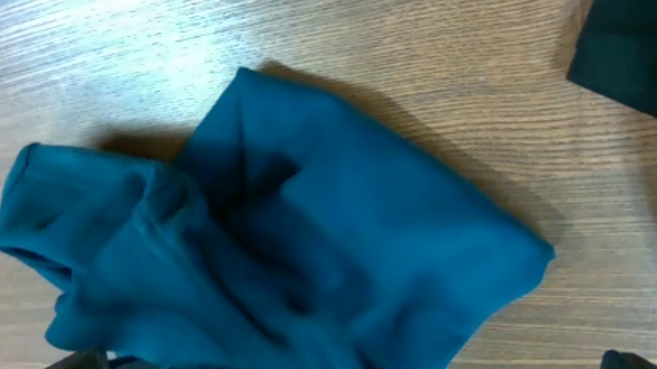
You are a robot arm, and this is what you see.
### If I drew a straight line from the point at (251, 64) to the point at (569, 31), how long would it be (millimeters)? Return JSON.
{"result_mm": 169}

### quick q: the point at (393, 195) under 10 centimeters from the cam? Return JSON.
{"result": false}

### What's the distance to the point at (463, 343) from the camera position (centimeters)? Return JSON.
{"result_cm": 29.6}

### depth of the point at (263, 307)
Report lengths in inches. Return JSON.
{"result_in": 10.3}

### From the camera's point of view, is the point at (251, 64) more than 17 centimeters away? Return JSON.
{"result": true}

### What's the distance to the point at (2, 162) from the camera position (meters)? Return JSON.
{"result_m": 0.380}

